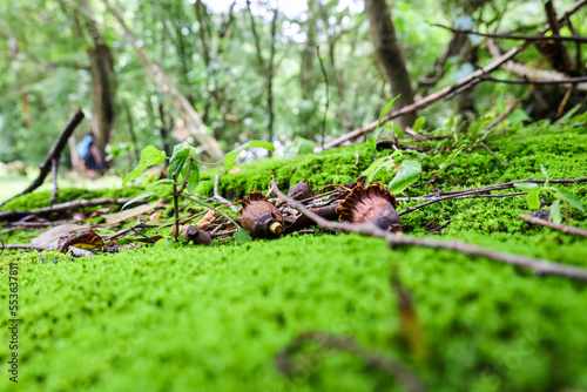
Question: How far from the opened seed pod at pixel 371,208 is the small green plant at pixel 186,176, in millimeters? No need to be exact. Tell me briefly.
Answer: Just about 120 mm.

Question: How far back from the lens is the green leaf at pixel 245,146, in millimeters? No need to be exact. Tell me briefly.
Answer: Roughly 220 mm.

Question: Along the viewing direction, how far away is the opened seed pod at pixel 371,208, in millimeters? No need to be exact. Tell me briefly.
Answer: 213 mm.

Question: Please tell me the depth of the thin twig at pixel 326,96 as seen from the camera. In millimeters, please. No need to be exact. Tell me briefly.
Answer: Maybe 460 mm.

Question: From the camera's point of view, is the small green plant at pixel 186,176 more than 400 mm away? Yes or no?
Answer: No.

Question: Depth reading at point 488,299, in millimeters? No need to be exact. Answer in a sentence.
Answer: I'd estimate 116 mm.

